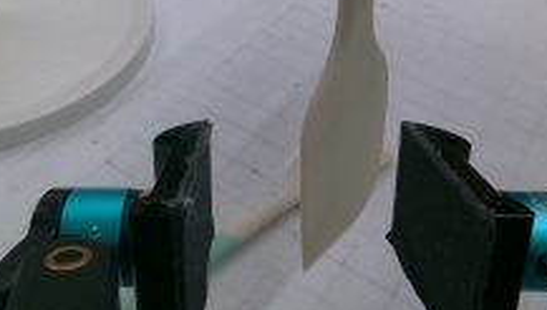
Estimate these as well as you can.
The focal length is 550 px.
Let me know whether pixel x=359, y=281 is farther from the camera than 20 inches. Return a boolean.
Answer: False
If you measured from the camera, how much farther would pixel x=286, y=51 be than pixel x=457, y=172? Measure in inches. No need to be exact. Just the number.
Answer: 10
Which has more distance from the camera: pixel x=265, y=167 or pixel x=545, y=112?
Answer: pixel x=545, y=112
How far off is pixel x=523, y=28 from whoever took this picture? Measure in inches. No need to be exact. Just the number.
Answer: 15
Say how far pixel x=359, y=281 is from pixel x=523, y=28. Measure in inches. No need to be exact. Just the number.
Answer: 9
